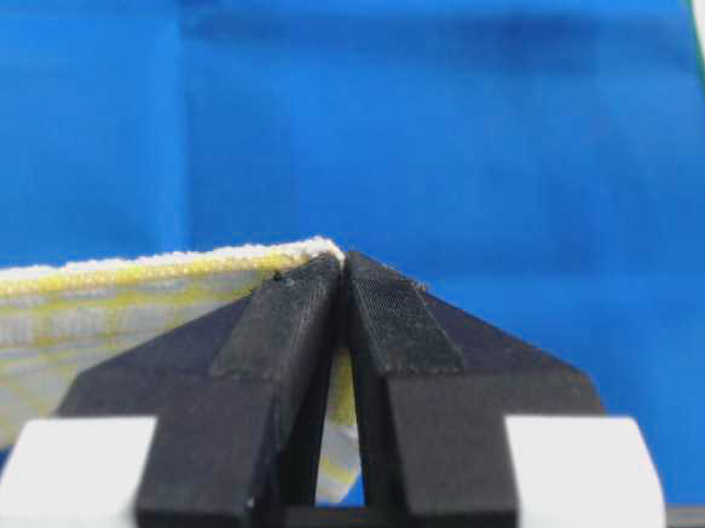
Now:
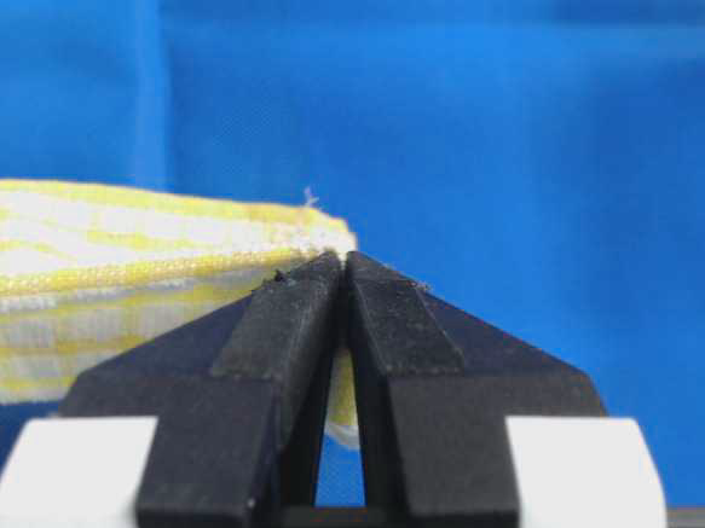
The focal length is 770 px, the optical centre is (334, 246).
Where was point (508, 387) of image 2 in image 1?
on the gripper
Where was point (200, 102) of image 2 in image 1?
hidden
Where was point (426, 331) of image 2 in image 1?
on the gripper
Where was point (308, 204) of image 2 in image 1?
hidden
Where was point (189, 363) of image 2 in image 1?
on the gripper
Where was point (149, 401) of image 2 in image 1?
on the gripper
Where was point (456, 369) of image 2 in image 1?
on the gripper
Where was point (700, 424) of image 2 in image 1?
out of view
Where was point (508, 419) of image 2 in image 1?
on the gripper
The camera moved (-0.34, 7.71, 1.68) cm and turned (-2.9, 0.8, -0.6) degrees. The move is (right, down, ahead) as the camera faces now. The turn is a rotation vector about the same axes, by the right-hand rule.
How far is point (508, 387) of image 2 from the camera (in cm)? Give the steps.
Same point in image 1: it moves with the camera, so can't triangulate
Depth by eye ~ 7.8 cm
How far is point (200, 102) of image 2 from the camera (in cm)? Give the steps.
Same point in image 1: hidden, so can't triangulate
Depth by eye ~ 25.8 cm
